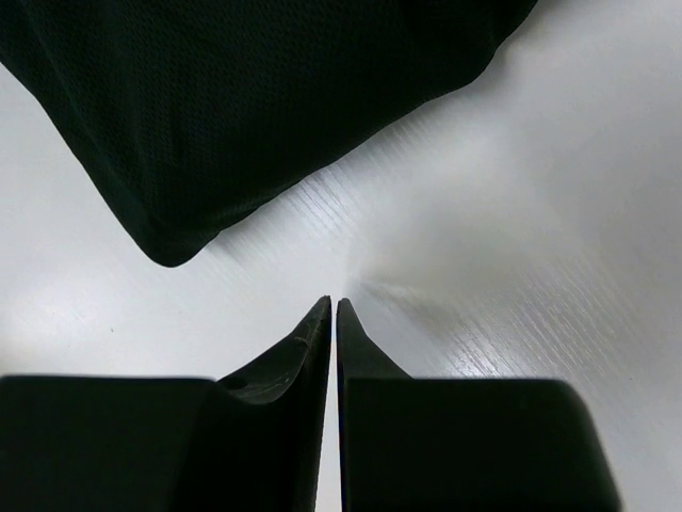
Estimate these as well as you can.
Q: how far are the fingertips from the shorts @ (246, 96), in m? Tell me briefly.
Roughly 0.08 meters.
